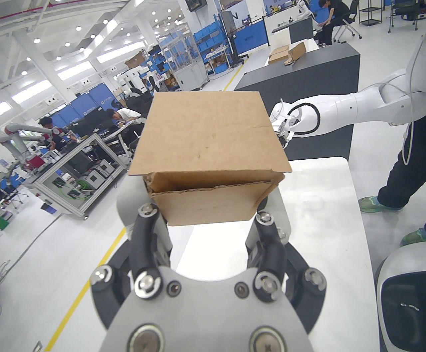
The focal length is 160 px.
Operator: Where along the depth axis is the brown cardboard box seen at (206,132), counting from the camera?
Robot: 0.094 m.
Operator: Let me check the distance from the spot at (198,60) to the white table seen at (319,217).
Robot: It's about 6.663 m.
Operator: Where along the depth axis is the spot at (240,59), counting from the camera?
Robot: I'd say 5.925 m.
Operator: Give an estimate of the distance between the spot at (238,40) and the brown cardboard box seen at (206,132).
Robot: I get 8.182 m.
Operator: Looking at this photo, is the white table seen at (319,217) or the spot at (333,128) farther from where the picture was taken?
Robot: My answer is the white table seen at (319,217).
